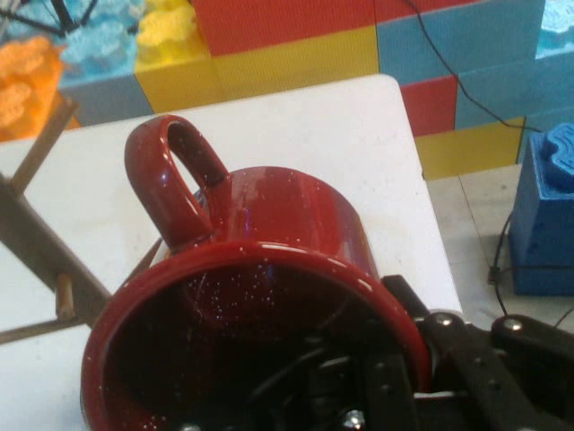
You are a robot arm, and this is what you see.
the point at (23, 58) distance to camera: 1.016 m
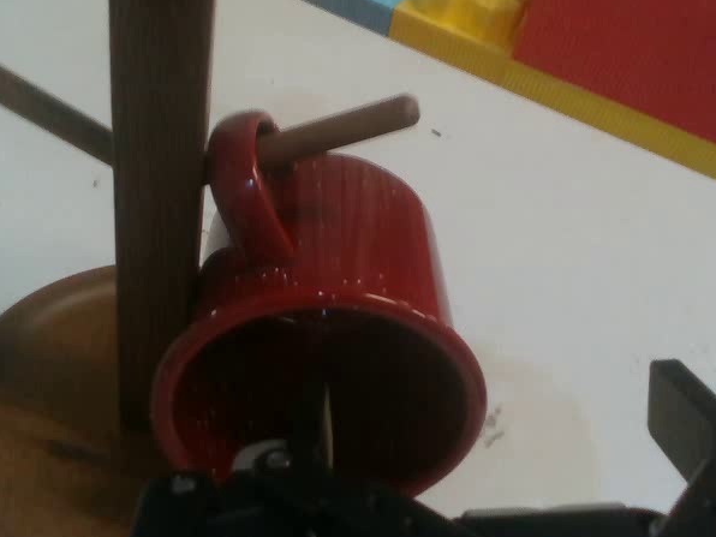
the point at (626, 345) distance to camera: 0.395 m
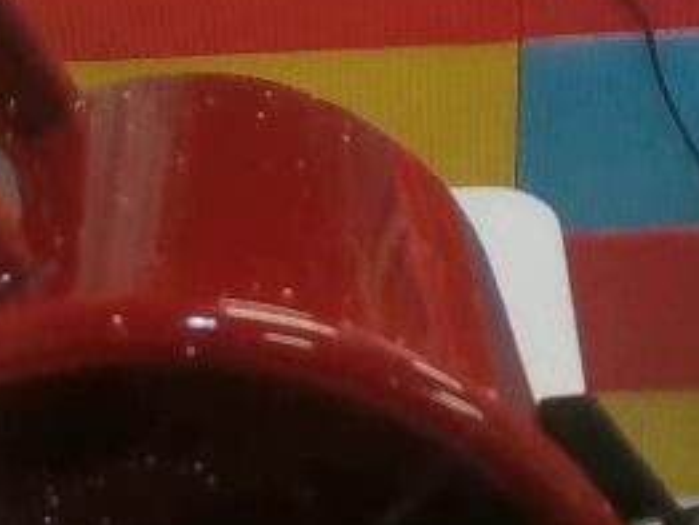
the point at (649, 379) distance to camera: 1.126 m
